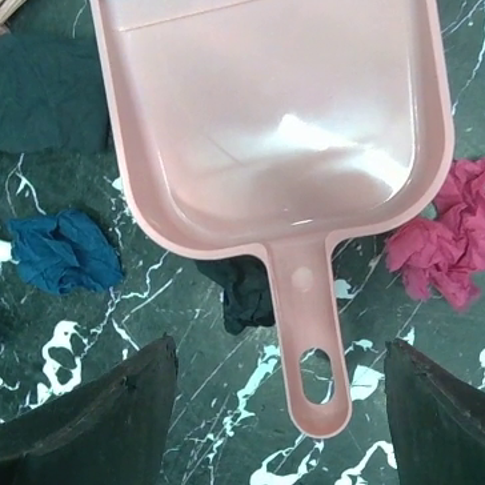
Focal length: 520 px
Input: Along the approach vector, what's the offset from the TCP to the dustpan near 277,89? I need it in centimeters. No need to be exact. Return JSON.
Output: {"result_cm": 14}
